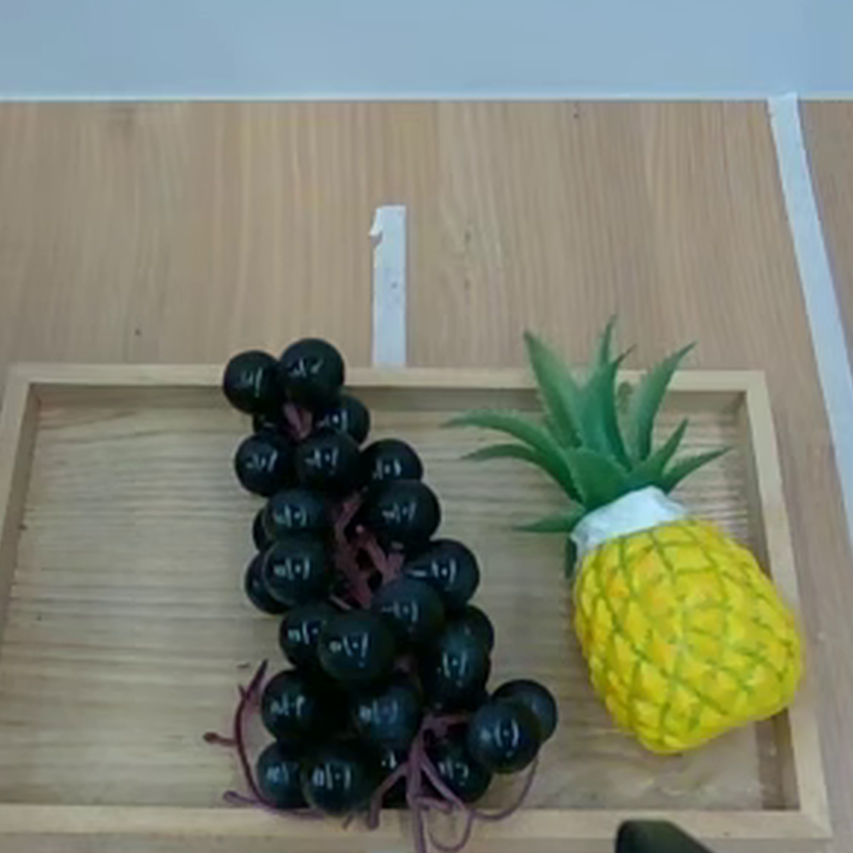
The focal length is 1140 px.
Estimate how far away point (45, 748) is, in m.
0.354
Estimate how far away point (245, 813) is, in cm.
33.1
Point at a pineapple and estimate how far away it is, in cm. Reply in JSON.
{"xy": [689, 636], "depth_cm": 30.9}
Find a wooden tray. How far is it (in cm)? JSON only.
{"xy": [113, 636], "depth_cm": 36.9}
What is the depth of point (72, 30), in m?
0.444
